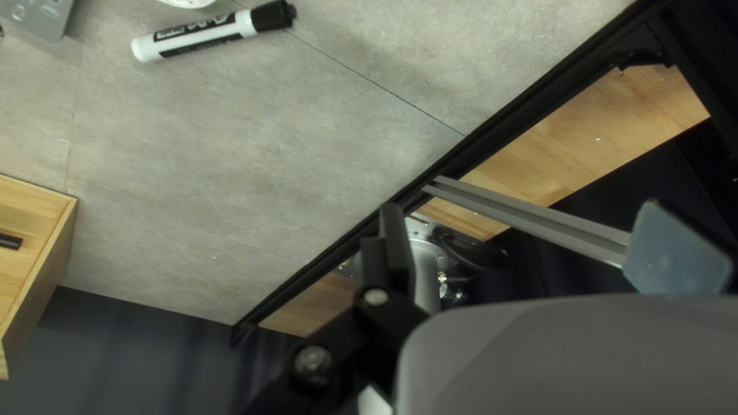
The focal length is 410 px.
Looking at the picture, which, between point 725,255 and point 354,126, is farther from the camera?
point 354,126

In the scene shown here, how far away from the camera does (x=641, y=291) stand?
5.72 inches

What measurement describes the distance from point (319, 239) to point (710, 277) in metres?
0.440

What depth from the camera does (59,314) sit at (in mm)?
694

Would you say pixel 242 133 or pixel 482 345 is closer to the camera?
pixel 482 345

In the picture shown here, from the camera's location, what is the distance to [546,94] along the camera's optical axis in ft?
0.986

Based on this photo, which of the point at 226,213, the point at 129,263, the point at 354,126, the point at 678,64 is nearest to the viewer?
the point at 678,64

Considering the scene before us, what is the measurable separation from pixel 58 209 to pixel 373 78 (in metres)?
0.389

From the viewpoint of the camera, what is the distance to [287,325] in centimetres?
79.3

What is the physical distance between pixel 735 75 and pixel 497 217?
6.61 inches

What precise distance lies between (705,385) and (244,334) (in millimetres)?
758

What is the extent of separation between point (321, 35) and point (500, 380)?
10.90 inches

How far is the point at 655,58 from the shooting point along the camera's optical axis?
0.259 metres

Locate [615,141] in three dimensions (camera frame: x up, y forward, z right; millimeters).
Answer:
(62, 376, 227)

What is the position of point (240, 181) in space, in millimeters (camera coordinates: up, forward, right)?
(31, 437, -133)

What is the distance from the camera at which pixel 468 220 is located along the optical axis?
1.661ft

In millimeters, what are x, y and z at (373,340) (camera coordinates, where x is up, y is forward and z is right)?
(-32, 101, 2)

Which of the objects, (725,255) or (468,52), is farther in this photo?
(468,52)

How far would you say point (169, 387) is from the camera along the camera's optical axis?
2.400 feet

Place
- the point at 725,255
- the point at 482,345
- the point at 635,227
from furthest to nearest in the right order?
the point at 635,227, the point at 725,255, the point at 482,345

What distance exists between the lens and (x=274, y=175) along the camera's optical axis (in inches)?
16.80

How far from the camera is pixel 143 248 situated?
57.2 cm
